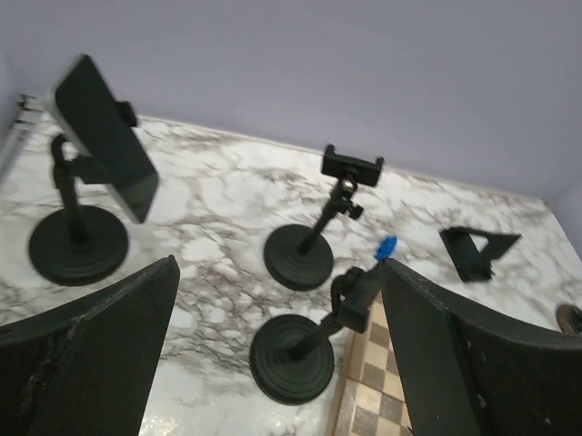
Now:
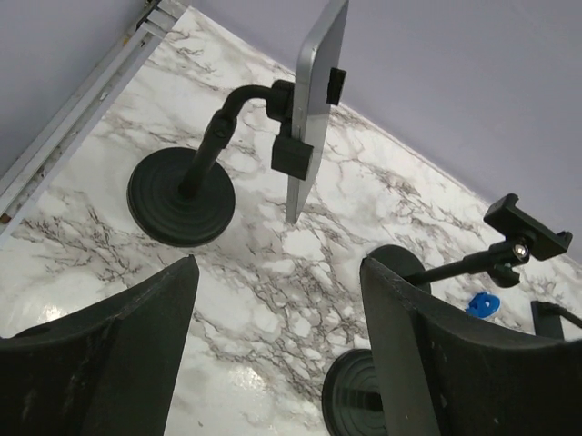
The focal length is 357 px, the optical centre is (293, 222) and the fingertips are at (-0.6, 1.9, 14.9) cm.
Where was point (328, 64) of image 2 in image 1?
[101, 100]
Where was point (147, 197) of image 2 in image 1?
[46, 254]
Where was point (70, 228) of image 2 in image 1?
out of view
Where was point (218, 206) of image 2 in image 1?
[112, 242]
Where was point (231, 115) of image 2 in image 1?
[61, 162]
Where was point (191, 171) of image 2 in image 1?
[71, 221]
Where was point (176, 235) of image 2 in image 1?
[81, 275]
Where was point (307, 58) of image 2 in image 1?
[48, 99]
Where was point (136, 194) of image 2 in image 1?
[36, 255]
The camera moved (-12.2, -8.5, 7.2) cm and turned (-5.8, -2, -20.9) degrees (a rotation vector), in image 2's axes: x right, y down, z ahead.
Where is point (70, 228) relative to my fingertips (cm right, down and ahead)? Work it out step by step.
In image 1: out of view, so can't triangulate
Estimated depth ≈ 32.8 cm
Right of the camera ≈ -20.7 cm
Down from the camera ≈ 0.6 cm
From the fingertips = (right, down, depth) - fingertips = (-20.7, 0.6, 32.8) - (-0.6, 1.9, 14.9) = (-20.1, -1.3, 17.9) cm
Between the fingers? no
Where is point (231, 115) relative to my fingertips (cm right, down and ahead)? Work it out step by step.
In image 1: (61, 162)
Lens distortion: small
Corrected for the turn = (61, 162) rotated by (5.8, 2, 20.9) degrees = (114, 48)
Disparity in x = 114 - 231 = -117 px
Pixels from centre = 114 - 293 = -179 px
Depth = (focal length × move right - pixels from centre × move ahead) / disparity = (357 × (-12.2) - (-179) × 7.2) / (-117) = (-4355.4 - (-1288.8)) / (-117) = -3066.6 / (-117) = 26.2 cm
Right of the camera = (x - centre x) × depth / focal length = (231 - 293) × 26.2 / 357 = -4.6 cm
Down from the camera = (y - centre y) × depth / focal length = (115 - 222) × 26.2 / 357 = -7.9 cm
From the fingertips = (right, down, depth) - fingertips = (-4.6, -7.9, 26.2) - (-0.6, 1.9, 14.9) = (-4.0, -9.8, 11.3) cm
Between the fingers? no
